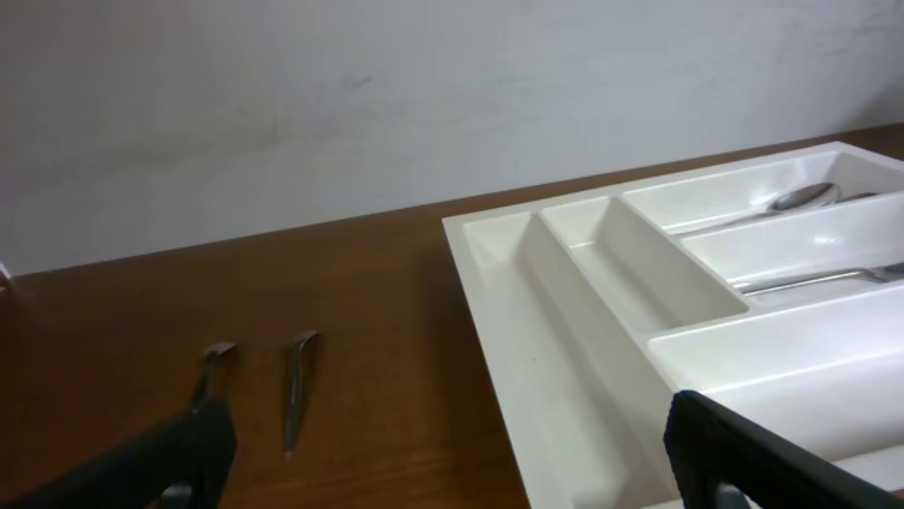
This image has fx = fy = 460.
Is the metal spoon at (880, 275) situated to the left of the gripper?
No.

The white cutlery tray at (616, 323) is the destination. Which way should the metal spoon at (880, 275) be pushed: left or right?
Left.

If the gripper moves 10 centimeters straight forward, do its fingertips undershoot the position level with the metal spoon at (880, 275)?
Yes.

